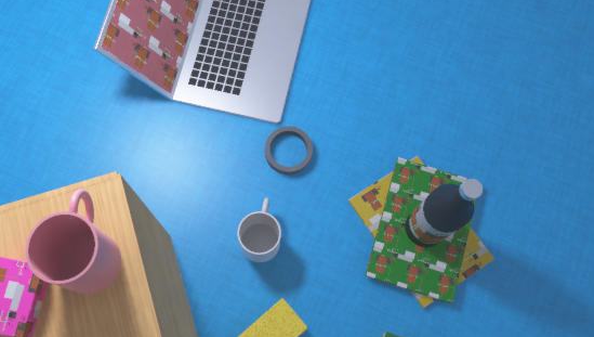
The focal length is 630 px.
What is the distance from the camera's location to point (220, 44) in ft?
4.404

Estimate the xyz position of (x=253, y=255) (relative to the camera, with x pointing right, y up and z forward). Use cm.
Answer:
(-7.9, -15.7, 114.8)

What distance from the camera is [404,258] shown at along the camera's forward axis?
4.000ft

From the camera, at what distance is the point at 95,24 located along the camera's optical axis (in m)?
1.358

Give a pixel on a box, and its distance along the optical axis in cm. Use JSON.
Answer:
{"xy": [9, 299], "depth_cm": 72.7}

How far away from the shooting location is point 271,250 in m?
1.135

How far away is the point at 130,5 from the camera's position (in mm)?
1202

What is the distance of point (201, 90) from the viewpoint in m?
1.312

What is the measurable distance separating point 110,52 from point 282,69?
361 mm

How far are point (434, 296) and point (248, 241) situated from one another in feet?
1.202

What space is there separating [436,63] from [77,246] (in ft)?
2.897

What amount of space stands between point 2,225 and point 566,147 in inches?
42.36

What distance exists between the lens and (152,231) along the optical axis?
0.962 m

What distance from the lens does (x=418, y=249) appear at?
1.225m

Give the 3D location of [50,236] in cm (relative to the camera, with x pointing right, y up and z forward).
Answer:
(-28.3, -7.8, 71.4)

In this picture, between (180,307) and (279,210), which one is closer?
(180,307)

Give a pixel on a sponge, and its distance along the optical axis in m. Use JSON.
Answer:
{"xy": [272, 333], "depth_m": 1.165}
